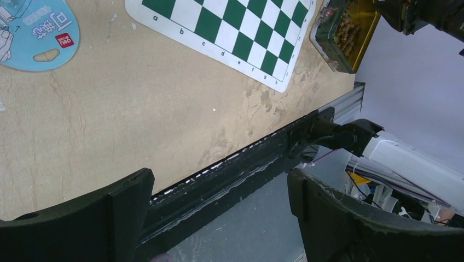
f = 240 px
I need to know whether the board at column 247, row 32 is less than 600 mm from the hand's fingertips. (Y/N)
=> Y.
I need to know whether the blue card pack is less than 100 mm from the hand's fingertips. (Y/N)
=> N.
